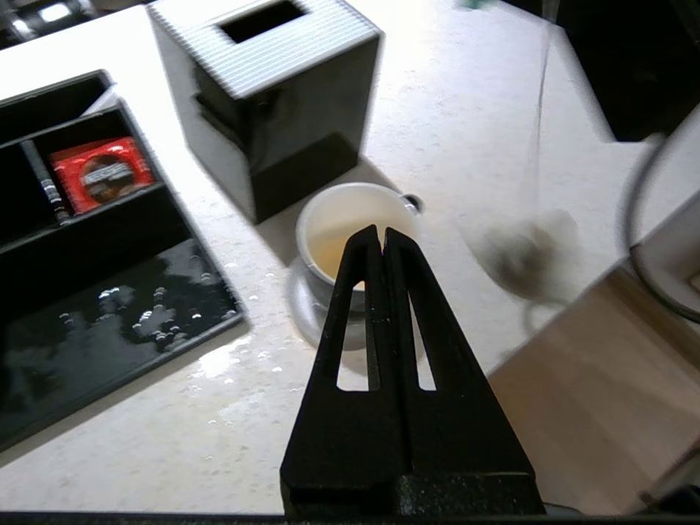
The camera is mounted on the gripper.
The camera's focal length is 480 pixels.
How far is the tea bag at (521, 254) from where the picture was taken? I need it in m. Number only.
0.459

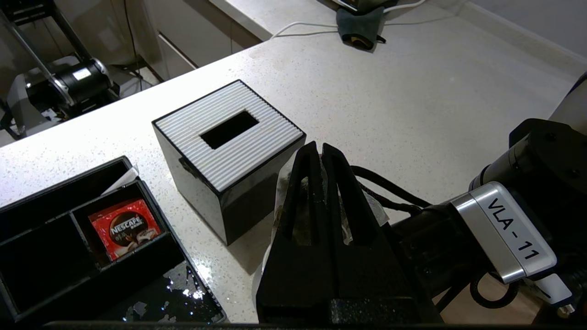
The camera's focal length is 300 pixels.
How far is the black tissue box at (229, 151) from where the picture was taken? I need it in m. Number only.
0.340

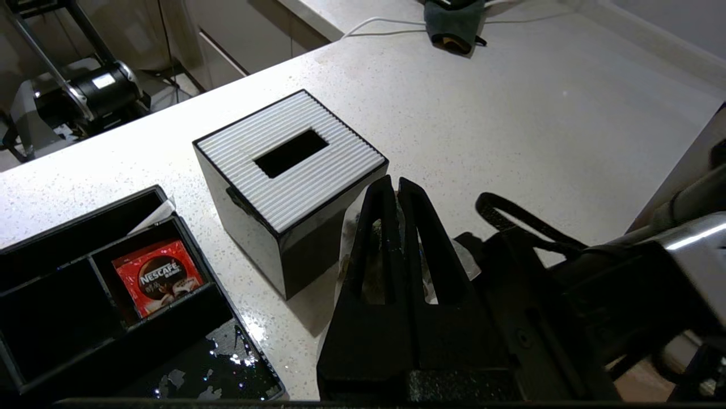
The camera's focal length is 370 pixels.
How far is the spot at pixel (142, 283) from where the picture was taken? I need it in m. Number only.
0.364

